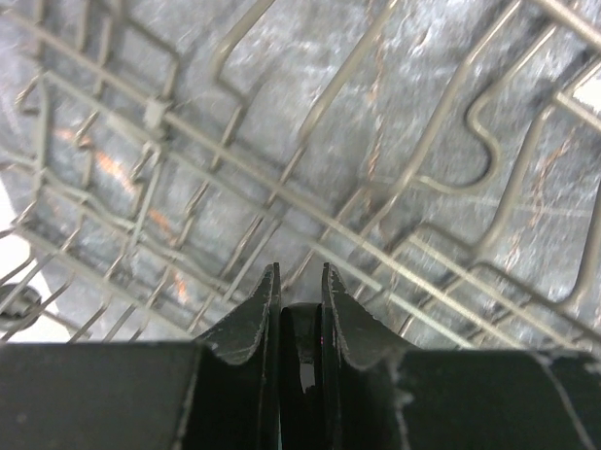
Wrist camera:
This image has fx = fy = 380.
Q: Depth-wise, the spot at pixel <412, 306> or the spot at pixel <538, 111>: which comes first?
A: the spot at pixel <538, 111>
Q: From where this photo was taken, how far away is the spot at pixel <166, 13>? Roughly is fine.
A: 14 centimetres
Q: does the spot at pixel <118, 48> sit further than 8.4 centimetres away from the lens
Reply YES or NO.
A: YES
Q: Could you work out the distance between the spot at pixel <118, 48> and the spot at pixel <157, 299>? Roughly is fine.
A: 16 centimetres
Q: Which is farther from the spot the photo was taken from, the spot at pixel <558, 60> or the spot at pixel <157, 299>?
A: the spot at pixel <157, 299>
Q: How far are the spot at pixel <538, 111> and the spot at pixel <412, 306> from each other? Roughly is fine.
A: 10 centimetres
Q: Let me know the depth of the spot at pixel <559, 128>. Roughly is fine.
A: 12 centimetres
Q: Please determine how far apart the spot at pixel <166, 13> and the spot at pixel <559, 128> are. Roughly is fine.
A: 14 centimetres
